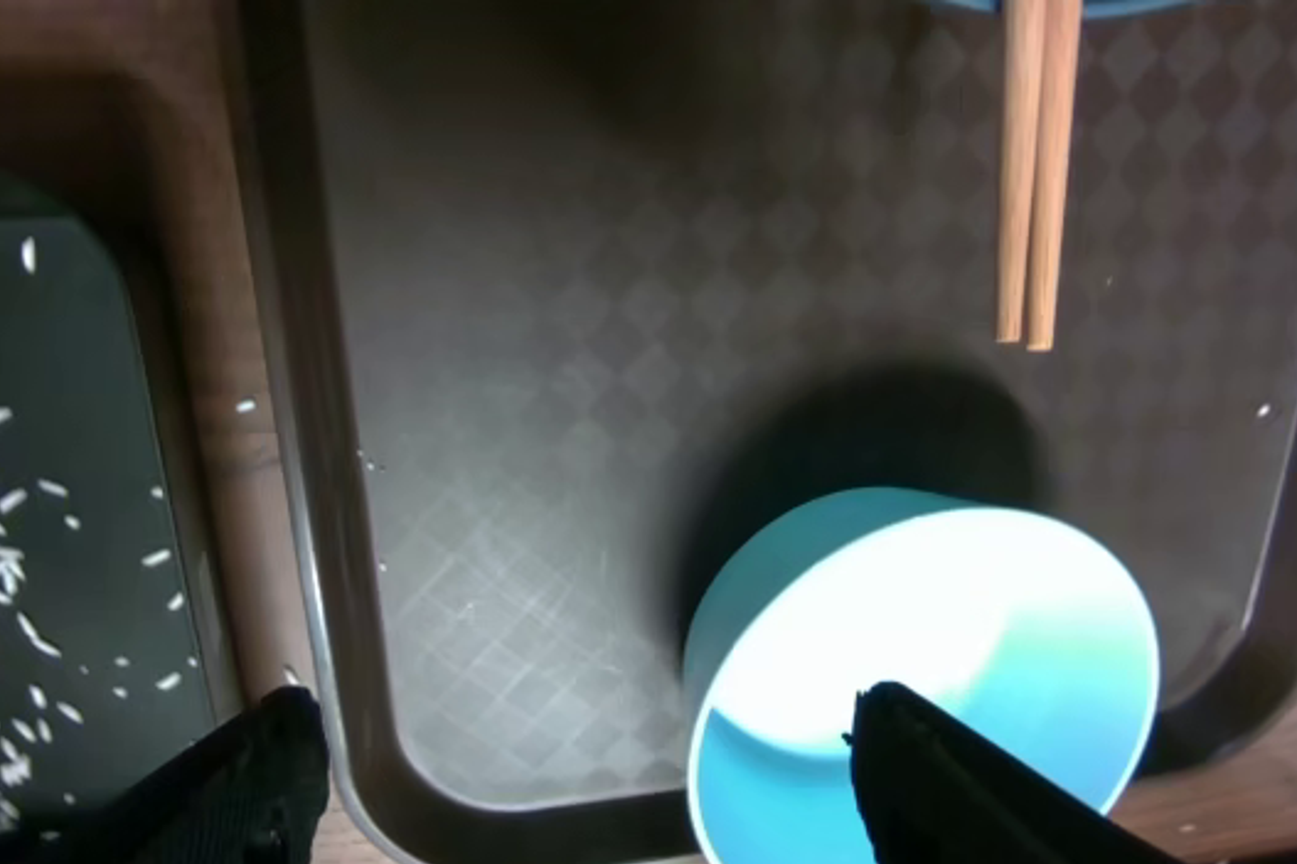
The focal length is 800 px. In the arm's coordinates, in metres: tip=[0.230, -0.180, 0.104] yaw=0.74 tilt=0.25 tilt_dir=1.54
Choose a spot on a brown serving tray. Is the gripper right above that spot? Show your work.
Brown serving tray: at (621, 212)
Where the gripper would land: (499, 458)
Error right in the image ≈ 0.030 m
Error up in the image ≈ 0.059 m
Image right, in the arm's axes = (cos(yaw), sin(yaw)) = (cos(0.74), sin(0.74)) = (0.738, 0.674)
Image up, in the arm's axes = (-sin(yaw), cos(yaw)) = (-0.674, 0.738)
Move = error right · image right + error up · image up = 0.030 · (0.738, 0.674) + 0.059 · (-0.674, 0.738) = (-0.018, 0.064) m
New position = tip + move = (0.230, -0.180) + (-0.018, 0.064) = (0.212, -0.116) m
Distance to move = √((-0.018)² + 0.064²) = 0.066 m
Lined up (within 0.02 m)? 0.066 ≥ 0.02, so no
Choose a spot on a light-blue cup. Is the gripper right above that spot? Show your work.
Light-blue cup: at (946, 594)
Where the gripper would land: (499, 458)
Error right in the image ≈ 0.131 m
Error up in the image ≈ -0.046 m
Image right, in the arm's axes = (cos(yaw), sin(yaw)) = (cos(0.74), sin(0.74)) = (0.738, 0.674)
Image up, in the arm's axes = (-sin(yaw), cos(yaw)) = (-0.674, 0.738)
Move = error right · image right + error up · image up = 0.131 · (0.738, 0.674) + (-0.046) · (-0.674, 0.738) = (0.128, 0.054) m
New position = tip + move = (0.230, -0.180) + (0.128, 0.054) = (0.358, -0.126) m
Distance to move = √(0.128² + 0.054²) = 0.139 m
Lined up (within 0.02 m)? 0.139 ≥ 0.02, so no
